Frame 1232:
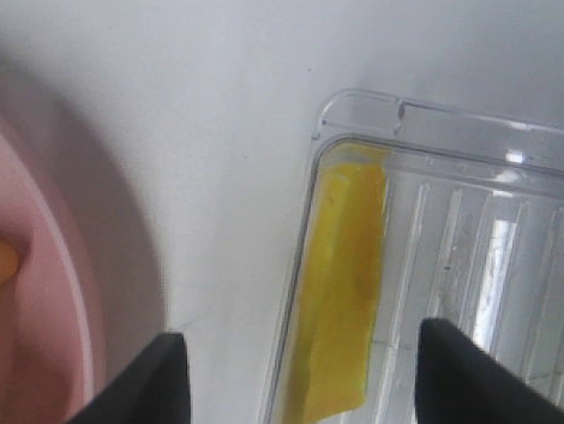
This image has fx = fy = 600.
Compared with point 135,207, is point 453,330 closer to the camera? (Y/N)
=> Y.
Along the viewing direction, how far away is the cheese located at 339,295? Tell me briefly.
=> Roughly 174 millimetres from the viewpoint.
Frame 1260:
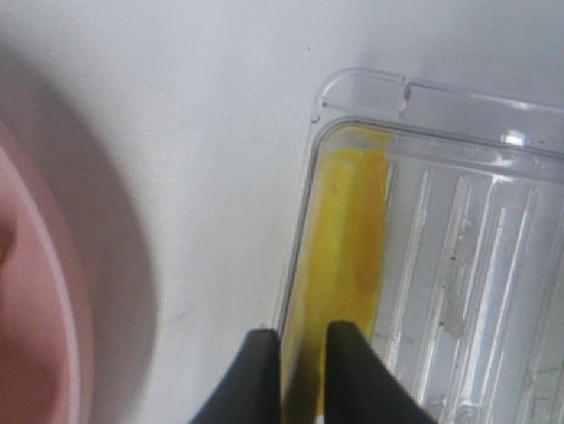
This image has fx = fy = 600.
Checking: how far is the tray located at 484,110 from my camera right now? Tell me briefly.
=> About 177 millimetres.
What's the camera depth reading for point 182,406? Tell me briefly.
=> Looks like 194 millimetres.
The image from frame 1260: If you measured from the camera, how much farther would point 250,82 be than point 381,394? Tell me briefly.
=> About 90 millimetres.
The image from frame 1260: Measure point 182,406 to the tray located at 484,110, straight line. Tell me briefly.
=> About 132 millimetres apart.
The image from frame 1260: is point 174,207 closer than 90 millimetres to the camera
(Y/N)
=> N.
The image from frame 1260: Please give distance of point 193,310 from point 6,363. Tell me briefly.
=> They're about 60 millimetres apart.
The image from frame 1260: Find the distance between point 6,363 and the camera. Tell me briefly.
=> Looks like 190 millimetres.
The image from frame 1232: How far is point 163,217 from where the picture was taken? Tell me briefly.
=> It's 195 millimetres away.
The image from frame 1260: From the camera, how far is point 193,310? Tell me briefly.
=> The camera is 190 millimetres from point 193,310.
